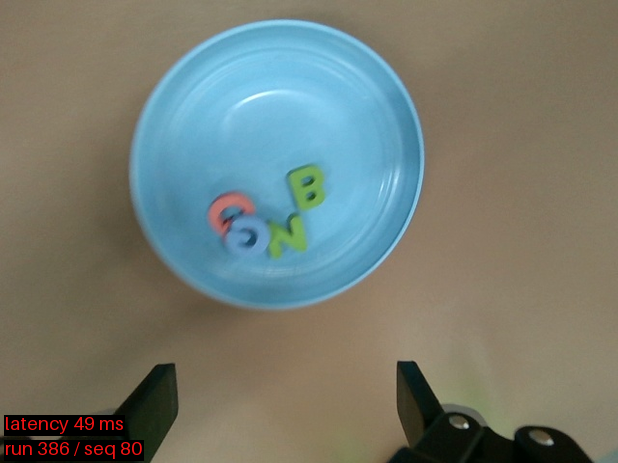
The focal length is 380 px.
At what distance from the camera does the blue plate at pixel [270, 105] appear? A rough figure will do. about 25 centimeters
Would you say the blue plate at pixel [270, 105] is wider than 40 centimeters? no
